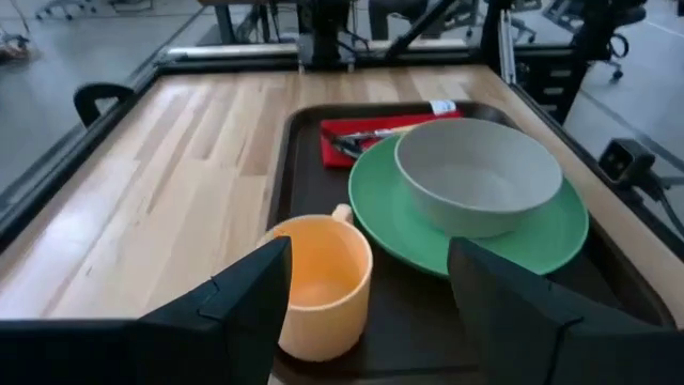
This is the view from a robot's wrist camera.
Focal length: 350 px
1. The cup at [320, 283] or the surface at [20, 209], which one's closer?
The cup at [320, 283] is nearer.
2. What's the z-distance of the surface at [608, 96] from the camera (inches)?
96.3 in, roughly.
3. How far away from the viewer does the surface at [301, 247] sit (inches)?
It's 11.6 in away.
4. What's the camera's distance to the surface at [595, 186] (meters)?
Roughly 0.444 m from the viewpoint.
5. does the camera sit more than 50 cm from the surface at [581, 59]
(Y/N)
Y
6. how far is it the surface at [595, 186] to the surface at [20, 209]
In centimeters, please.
They're about 71.6 cm apart.
